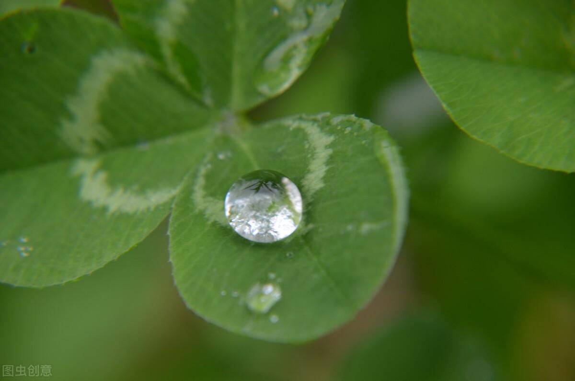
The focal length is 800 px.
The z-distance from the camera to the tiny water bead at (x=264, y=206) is 5.2 centimeters.
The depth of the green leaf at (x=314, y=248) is 5.0 centimeters.
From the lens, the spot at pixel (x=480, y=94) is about 5.4 centimeters away.
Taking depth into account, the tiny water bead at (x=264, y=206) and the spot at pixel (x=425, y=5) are 1.8 centimeters apart.
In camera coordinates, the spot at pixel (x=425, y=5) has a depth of 5.5 centimeters.
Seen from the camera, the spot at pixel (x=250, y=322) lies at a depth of 4.8 centimeters.
